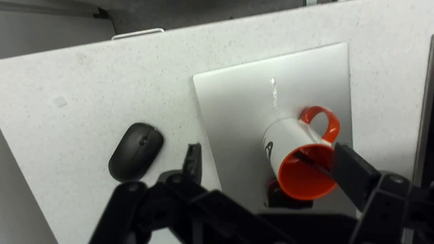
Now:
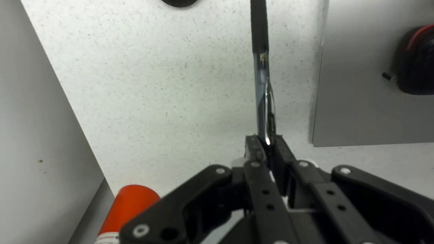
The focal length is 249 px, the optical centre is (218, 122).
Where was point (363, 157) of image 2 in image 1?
out of view
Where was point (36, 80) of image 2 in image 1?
[34, 230]
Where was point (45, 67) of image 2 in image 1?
[41, 218]
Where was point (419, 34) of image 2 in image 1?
[269, 186]
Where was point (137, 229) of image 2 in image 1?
on the gripper
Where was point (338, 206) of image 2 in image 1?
on the gripper
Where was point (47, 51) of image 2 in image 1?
[45, 214]
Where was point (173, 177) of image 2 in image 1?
out of view
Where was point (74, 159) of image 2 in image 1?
out of view
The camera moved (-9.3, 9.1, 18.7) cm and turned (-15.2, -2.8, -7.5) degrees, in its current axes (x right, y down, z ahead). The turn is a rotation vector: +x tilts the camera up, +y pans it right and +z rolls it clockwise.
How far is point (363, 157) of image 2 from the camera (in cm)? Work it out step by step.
In image 1: out of view, so can't triangulate
Depth by eye: about 37.7 cm
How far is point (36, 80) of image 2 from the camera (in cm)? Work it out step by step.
In image 1: (34, 230)
Lens distortion: small
Corrected for the turn = (34, 230) rotated by (15.2, 2.8, 7.5) degrees = (55, 135)
Disparity in y = 135 - 80 = 55 px
Pixels from centre = 135 - 122 = 13 px
Depth = (focal length * move down - pixels from centre * move ahead) / disparity = (249 * 9.1 - 13 * 18.7) / 55 = (2265.9 - 243.1) / 55 = 2022.8 / 55 = 36.8 cm
